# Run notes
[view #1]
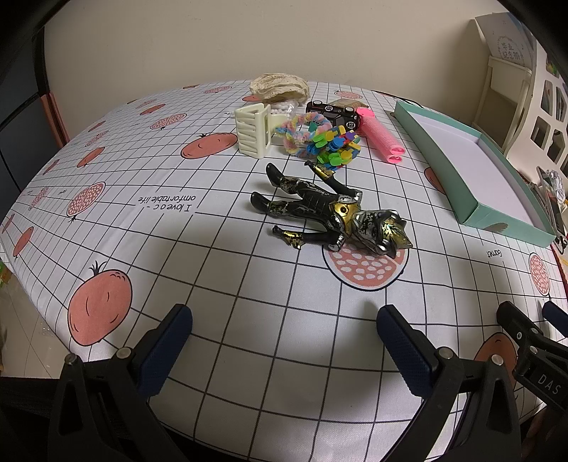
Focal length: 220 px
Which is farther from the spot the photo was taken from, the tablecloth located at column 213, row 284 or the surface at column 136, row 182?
surface at column 136, row 182
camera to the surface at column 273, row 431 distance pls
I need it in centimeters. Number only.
7.5
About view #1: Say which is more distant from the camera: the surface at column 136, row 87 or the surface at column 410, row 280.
surface at column 136, row 87
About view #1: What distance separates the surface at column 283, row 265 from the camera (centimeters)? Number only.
13.3
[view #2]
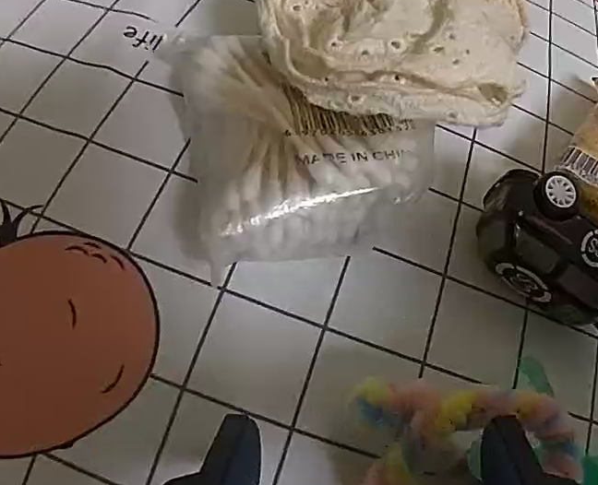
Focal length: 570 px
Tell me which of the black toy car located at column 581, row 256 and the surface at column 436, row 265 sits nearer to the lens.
black toy car located at column 581, row 256
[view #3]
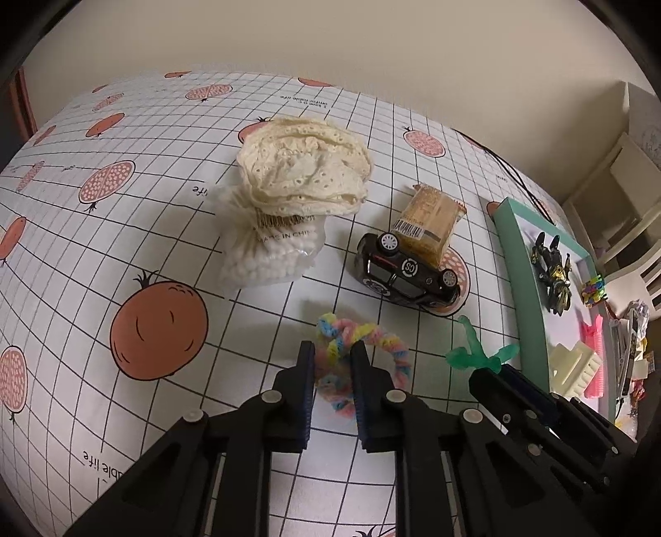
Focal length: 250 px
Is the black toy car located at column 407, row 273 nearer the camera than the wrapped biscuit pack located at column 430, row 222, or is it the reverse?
black toy car
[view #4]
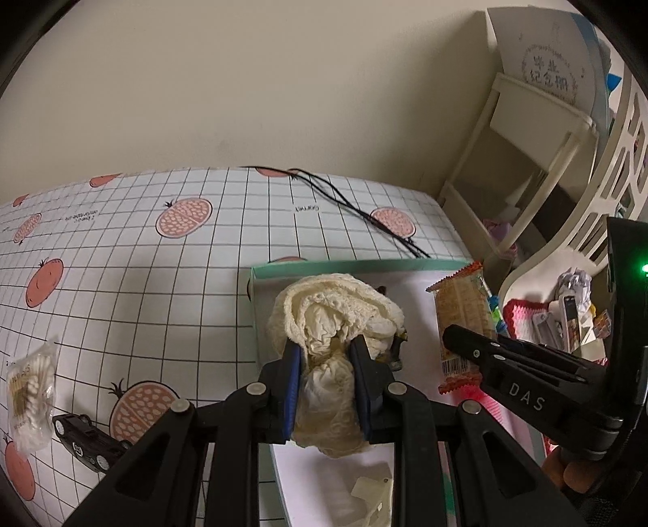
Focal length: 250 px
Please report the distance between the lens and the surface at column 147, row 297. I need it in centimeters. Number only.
17.3
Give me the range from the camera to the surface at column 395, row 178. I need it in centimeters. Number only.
44.7
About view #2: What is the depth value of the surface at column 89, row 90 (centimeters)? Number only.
17.5
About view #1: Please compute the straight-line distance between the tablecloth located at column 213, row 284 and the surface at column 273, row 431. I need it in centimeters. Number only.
8.9
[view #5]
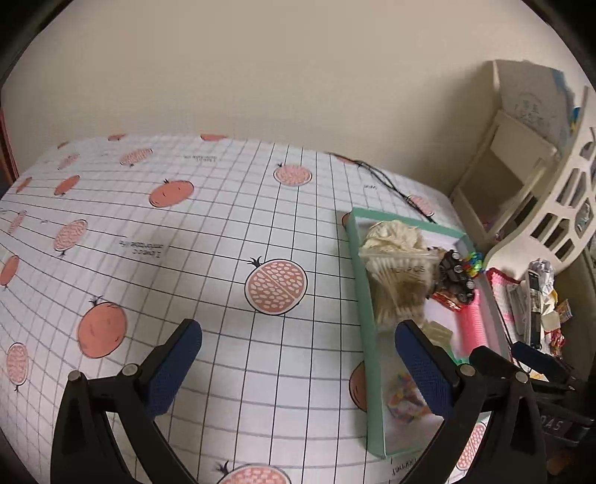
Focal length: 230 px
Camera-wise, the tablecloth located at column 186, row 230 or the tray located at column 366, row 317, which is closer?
tray
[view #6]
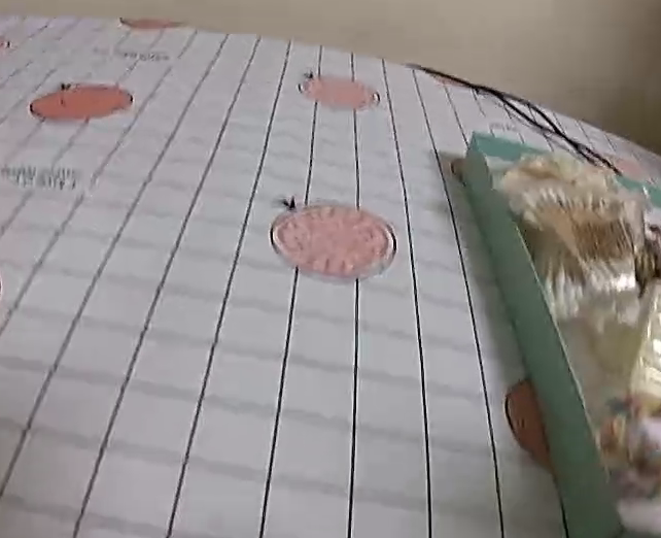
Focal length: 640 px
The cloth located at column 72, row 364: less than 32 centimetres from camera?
Yes
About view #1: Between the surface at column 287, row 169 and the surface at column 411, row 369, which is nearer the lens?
surface at column 411, row 369
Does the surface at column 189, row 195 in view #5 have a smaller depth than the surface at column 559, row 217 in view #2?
No
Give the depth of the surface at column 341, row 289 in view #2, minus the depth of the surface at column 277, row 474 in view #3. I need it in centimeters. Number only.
5.3
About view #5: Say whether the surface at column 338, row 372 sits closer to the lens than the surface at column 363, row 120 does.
Yes
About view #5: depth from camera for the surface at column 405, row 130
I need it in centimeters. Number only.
43.5
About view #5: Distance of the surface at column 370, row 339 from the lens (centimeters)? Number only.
19.6
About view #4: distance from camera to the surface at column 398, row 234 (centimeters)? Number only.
29.7
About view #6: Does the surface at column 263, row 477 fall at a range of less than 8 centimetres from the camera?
No
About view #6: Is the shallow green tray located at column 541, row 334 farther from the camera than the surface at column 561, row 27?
No
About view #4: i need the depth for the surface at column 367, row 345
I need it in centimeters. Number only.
11.5
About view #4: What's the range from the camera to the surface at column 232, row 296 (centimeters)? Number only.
19.6
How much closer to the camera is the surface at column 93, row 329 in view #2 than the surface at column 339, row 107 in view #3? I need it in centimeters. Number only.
14.6
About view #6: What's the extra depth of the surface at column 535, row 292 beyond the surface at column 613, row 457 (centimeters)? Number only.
4.1
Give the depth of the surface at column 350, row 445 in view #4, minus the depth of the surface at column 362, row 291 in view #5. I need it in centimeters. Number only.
-14.5
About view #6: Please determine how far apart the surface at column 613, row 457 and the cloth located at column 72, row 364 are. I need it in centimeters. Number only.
22.5
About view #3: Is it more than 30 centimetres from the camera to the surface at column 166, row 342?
No
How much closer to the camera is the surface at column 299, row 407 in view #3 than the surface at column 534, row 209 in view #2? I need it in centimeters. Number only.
7.0
